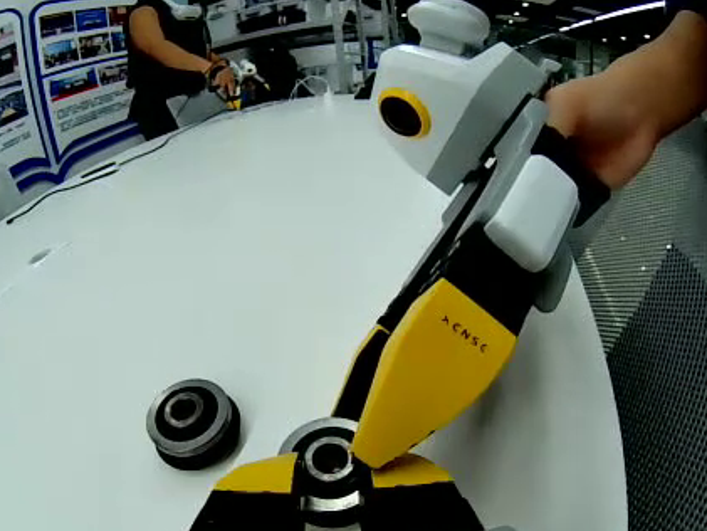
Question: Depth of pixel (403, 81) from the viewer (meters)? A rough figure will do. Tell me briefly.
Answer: The distance between the lens and pixel (403, 81) is 0.14 m.

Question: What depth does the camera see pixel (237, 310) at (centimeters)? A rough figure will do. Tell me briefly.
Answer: Along the camera's viewing axis, pixel (237, 310) is 23 cm out.

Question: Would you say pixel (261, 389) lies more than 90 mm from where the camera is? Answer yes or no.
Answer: Yes

